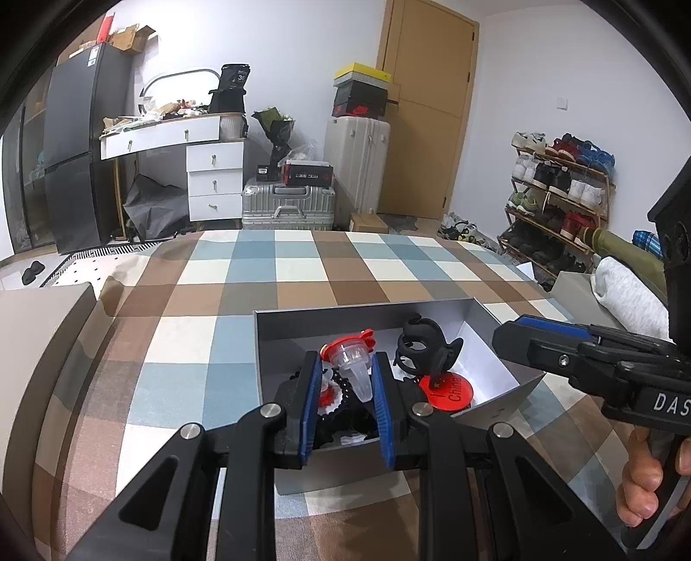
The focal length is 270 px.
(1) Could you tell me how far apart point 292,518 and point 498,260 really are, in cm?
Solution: 57.4
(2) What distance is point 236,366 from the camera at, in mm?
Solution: 198
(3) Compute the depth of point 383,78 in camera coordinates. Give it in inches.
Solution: 47.8
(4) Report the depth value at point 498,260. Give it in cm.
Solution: 50.7
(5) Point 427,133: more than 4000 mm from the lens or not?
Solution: Nope
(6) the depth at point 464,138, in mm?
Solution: 1890
